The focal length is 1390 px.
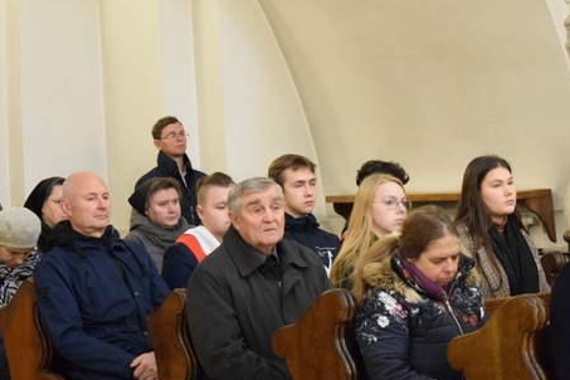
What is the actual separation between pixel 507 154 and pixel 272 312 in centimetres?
405

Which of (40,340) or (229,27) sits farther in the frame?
(229,27)

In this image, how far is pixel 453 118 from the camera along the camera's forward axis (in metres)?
8.14

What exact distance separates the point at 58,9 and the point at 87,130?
73 cm

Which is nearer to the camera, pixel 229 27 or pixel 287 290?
pixel 287 290

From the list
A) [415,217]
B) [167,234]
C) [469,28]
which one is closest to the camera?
[415,217]

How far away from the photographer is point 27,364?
452 centimetres

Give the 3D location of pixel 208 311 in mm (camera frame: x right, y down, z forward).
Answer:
(-223, 354, 4060)

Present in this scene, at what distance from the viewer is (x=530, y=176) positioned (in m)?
7.85

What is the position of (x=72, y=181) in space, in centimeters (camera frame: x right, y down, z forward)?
(-71, -3, 471)

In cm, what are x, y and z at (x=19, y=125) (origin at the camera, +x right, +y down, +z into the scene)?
(-152, -37, 807)

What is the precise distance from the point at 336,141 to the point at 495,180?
4.02 metres

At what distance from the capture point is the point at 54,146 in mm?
8256

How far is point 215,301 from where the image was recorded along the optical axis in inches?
160

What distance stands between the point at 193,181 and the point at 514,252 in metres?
3.13

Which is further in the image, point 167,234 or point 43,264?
point 167,234

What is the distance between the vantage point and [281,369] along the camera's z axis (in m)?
4.05

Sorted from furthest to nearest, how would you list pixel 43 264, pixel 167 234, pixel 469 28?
pixel 469 28
pixel 167 234
pixel 43 264

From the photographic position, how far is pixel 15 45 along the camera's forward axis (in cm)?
809

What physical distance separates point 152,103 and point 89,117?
422 millimetres

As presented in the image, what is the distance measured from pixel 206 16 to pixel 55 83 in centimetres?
101

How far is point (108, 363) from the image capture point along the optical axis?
14.6ft

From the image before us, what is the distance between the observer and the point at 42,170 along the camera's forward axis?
8.13 metres
